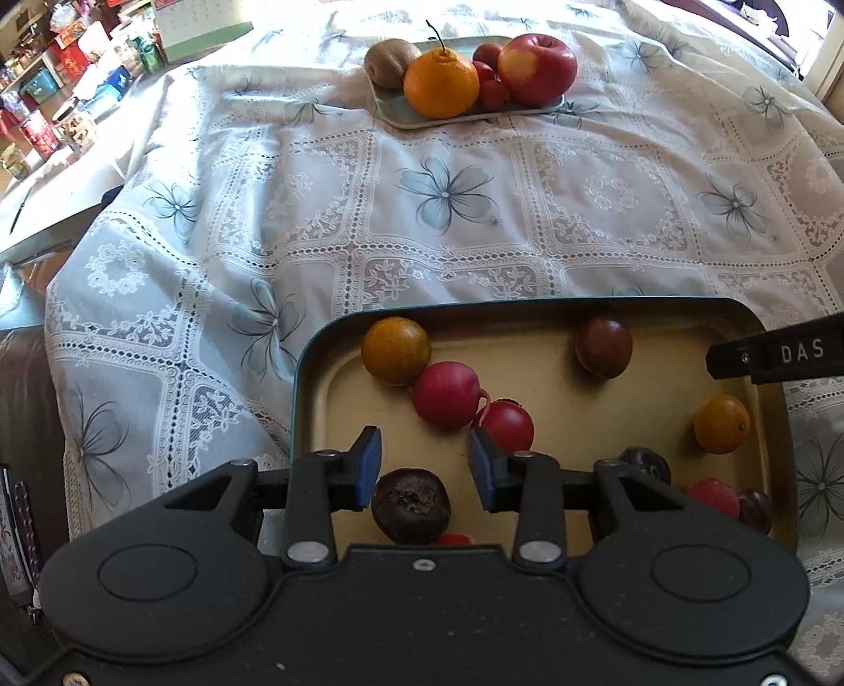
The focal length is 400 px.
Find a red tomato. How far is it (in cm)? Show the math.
Position in the image: (508, 426)
Edges: (484, 405), (532, 444)
Size in pixels = √((532 − 484)² + (444 − 405)²) = 62 px
True size ≈ 3.3 cm
Depth = focal length × true size ÷ size in pixels = 400 × 3.3 ÷ 62 = 21.3 cm
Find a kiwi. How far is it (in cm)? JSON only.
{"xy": [390, 61], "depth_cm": 30.9}
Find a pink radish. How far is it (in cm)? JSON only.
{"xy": [448, 395], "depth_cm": 19.7}
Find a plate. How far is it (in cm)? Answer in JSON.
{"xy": [393, 114], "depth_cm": 33.2}
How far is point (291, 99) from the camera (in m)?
0.35
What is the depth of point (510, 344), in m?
0.24
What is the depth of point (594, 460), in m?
0.21
